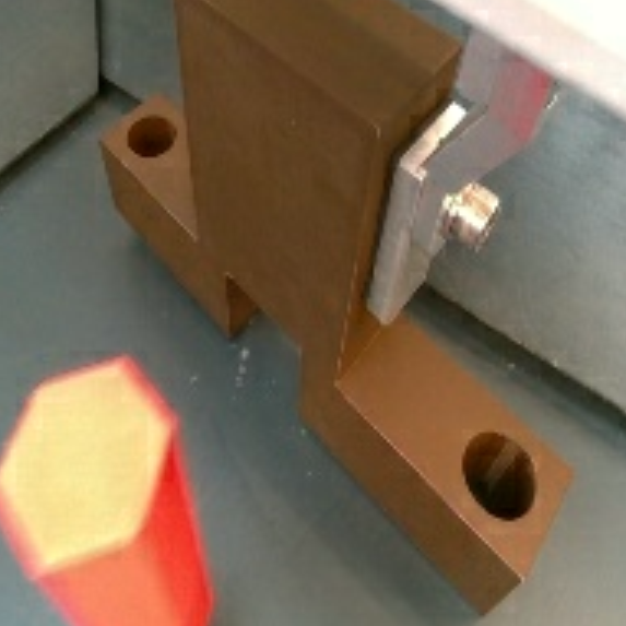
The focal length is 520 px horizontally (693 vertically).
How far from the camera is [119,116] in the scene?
0.262 m

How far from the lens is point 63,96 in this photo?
0.249m

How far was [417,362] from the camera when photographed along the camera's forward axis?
6.80 inches

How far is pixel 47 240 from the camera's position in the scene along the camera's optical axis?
0.216 m

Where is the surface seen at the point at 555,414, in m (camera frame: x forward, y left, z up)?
(0.191, -0.086, -0.027)

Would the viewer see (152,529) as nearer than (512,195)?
Yes

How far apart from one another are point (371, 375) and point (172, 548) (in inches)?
4.04

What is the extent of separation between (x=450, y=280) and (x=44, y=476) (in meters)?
0.166

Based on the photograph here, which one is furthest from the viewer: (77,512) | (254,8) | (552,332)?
(552,332)

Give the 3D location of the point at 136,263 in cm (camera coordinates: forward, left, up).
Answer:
(21.3, 7.5, 1.6)

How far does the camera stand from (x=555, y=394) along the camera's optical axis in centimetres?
19.5

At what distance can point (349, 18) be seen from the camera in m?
0.123

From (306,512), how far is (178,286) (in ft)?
0.289

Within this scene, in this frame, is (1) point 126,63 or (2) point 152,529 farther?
(1) point 126,63

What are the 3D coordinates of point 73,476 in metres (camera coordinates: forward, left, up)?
(0.061, 0.030, -0.015)

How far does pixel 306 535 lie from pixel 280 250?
0.068 meters

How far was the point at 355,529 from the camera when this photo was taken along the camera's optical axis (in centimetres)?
16.6

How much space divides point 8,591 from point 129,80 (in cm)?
19.2

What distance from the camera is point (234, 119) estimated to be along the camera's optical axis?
13.6cm

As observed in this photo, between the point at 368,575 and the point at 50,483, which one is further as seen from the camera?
the point at 368,575

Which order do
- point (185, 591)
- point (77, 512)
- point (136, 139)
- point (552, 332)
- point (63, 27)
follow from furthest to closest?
point (63, 27) > point (136, 139) > point (552, 332) > point (185, 591) > point (77, 512)

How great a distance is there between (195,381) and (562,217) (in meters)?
0.139

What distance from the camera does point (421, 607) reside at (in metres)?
0.155
